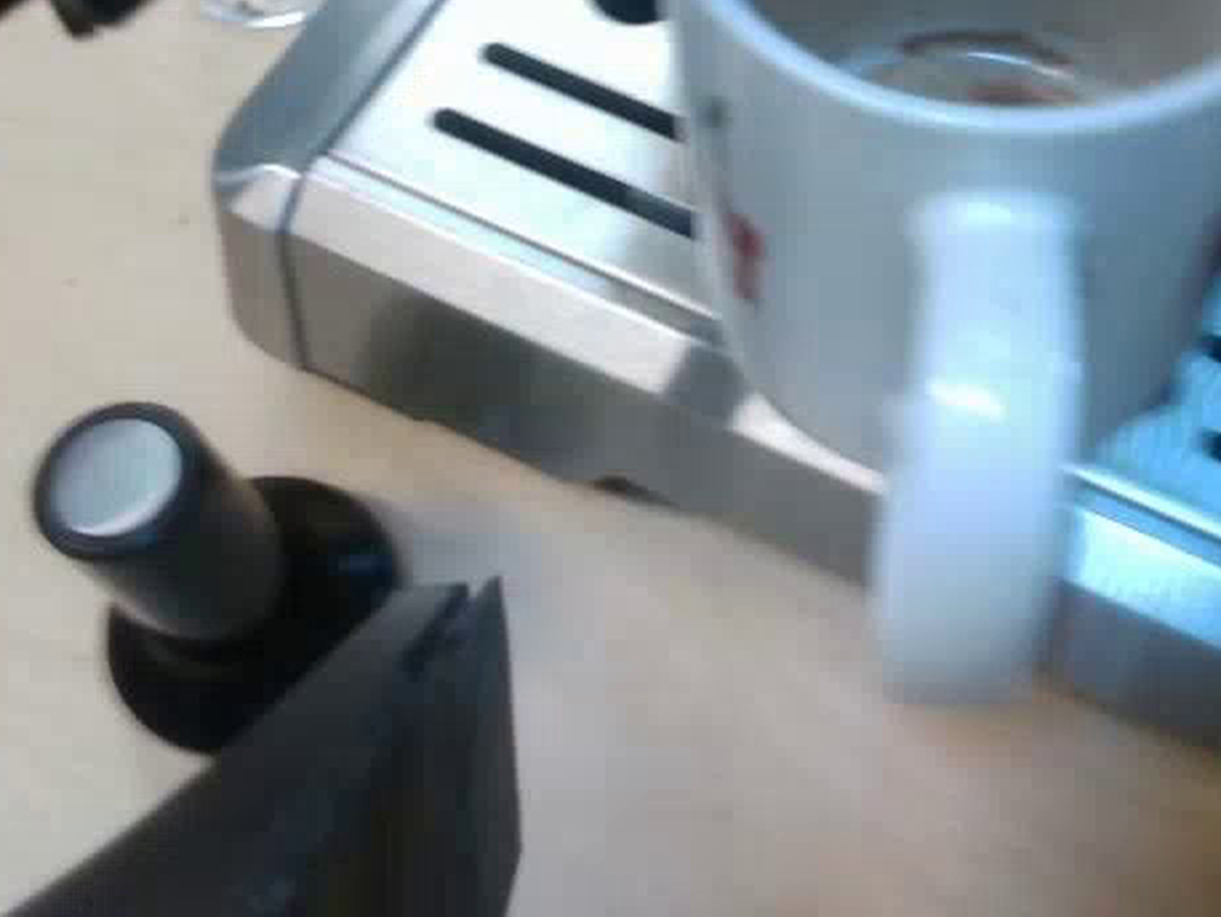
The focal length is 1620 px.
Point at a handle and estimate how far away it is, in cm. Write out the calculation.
Position in the image: (993, 403)
Edge pixels: (953, 699), (1013, 193)
Span in the image = sqrt((1013 - 953)**2 + (699 - 193)**2) = 510 px
Actual span ~ 5.6 cm
Distance = focal length * actual span / span in the image = 1620 * 5.6 / 510 = 17.8 cm
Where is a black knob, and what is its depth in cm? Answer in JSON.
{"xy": [235, 577], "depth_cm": 25.6}
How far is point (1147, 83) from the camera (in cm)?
24.2
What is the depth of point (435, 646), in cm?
10.8
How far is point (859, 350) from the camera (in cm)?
21.0
